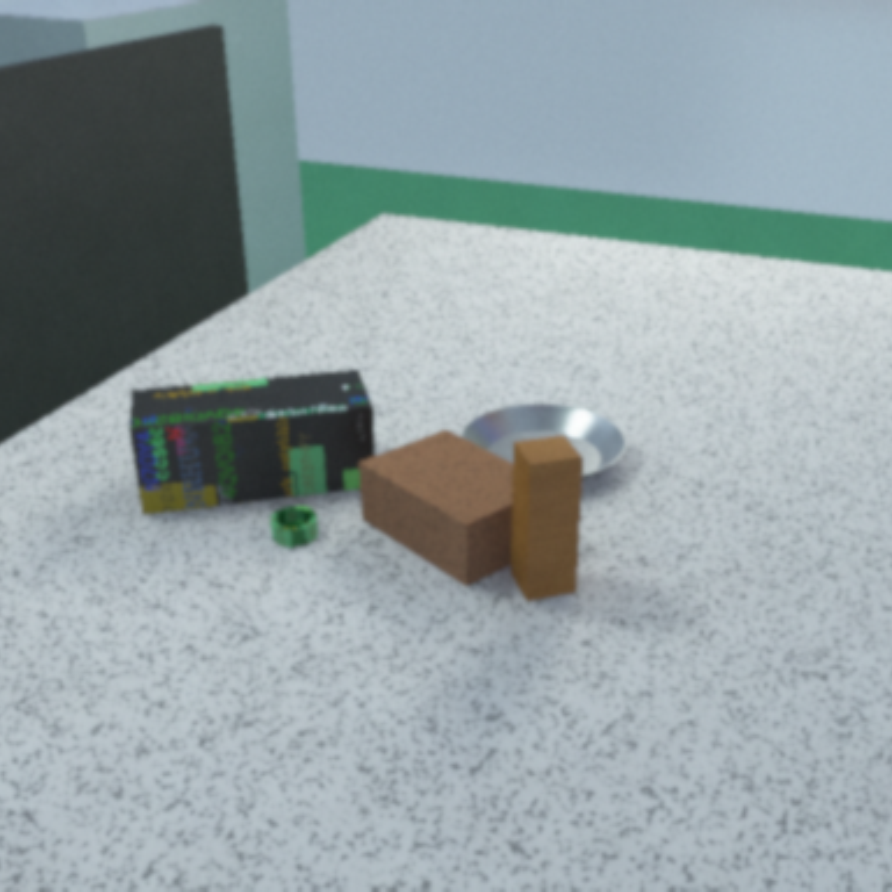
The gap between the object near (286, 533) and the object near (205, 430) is 43 millimeters.
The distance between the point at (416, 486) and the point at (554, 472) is 132 millimeters.
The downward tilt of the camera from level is 27 deg.
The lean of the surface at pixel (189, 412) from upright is 89 deg.
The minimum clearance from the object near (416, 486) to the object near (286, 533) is 37 millimeters.
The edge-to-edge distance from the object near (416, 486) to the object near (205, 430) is 36 millimeters.
